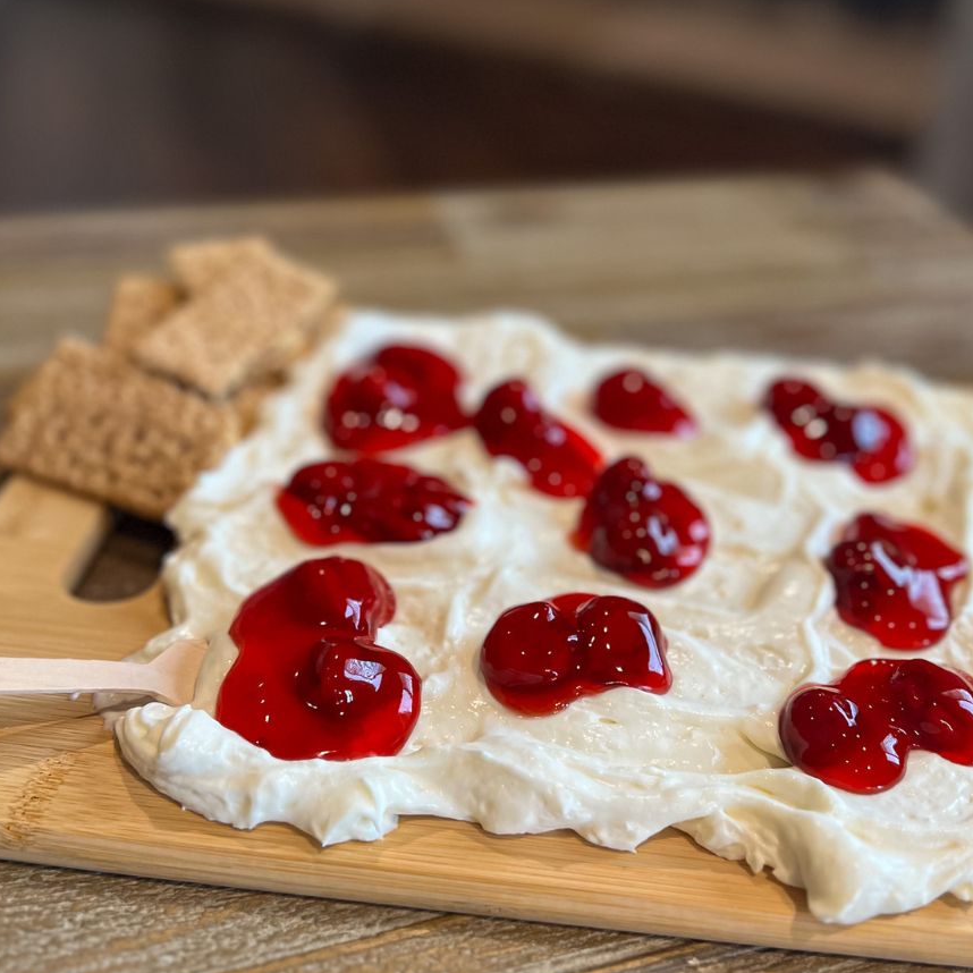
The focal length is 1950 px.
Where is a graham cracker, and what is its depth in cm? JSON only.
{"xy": [115, 429], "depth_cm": 55.2}
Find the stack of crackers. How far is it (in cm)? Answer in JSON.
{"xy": [168, 374], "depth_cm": 56.8}
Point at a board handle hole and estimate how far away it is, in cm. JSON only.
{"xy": [124, 561], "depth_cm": 53.6}
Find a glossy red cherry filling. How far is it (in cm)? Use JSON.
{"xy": [889, 721], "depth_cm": 45.7}
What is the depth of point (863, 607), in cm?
49.4
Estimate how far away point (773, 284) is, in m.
0.735
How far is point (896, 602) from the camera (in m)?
0.494
